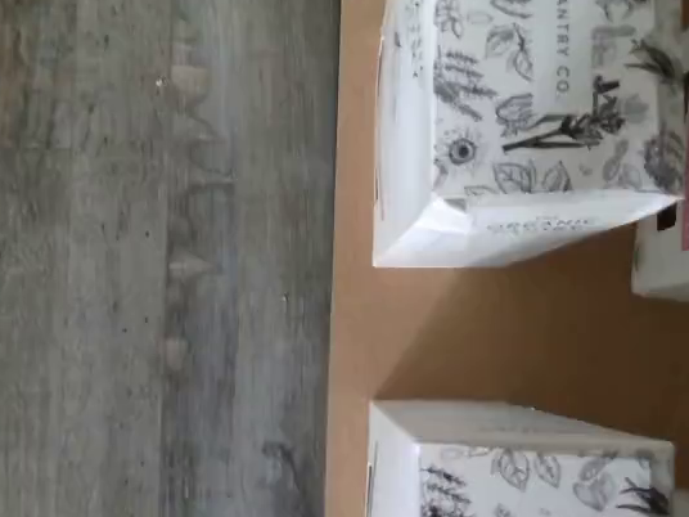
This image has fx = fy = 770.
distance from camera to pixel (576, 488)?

0.184m

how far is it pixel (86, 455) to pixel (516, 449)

0.310m

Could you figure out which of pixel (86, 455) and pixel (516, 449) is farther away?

pixel (86, 455)

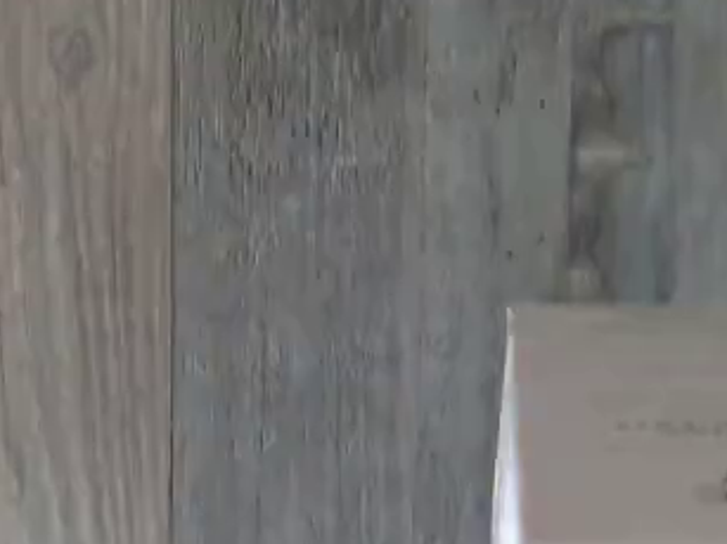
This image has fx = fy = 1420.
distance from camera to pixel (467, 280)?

0.523m

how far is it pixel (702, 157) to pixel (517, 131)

0.071m

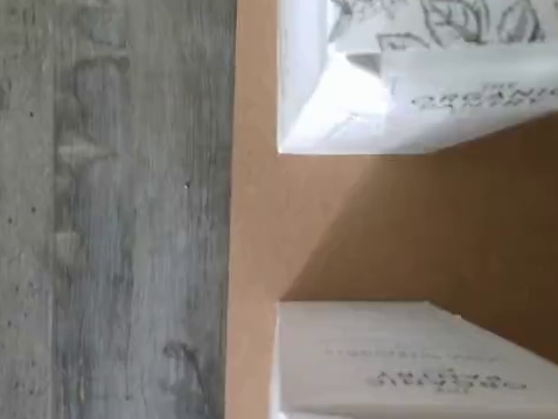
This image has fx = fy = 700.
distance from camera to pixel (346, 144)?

0.250m

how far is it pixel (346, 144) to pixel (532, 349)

0.129m

